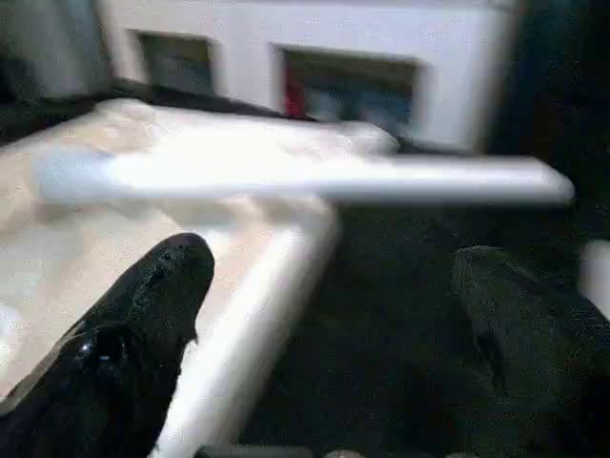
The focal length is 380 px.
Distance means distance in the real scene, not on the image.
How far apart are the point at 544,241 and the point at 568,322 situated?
0.799ft

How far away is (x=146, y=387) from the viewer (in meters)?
0.063

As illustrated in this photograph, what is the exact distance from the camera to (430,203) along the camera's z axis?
32.0 centimetres

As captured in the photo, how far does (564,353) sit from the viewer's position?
6.2cm

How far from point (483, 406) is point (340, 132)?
0.297m

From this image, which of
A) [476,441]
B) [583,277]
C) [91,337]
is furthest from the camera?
[583,277]

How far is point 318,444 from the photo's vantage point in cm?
15.7

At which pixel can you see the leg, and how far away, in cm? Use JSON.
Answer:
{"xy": [315, 177], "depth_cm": 26.0}

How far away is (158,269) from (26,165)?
14.36 inches

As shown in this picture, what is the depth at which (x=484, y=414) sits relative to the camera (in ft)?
0.534

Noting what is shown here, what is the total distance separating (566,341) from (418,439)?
11.7 cm

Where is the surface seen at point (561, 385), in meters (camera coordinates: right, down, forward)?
(0.043, 0.026, 0.061)

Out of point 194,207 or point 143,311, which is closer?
point 143,311

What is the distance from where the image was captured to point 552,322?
0.065m

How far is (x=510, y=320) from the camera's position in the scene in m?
0.074

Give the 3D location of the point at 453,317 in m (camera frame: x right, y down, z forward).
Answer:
(0.084, 0.048, 0.212)

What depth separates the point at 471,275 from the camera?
8.8cm

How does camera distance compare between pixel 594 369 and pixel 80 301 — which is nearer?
pixel 594 369
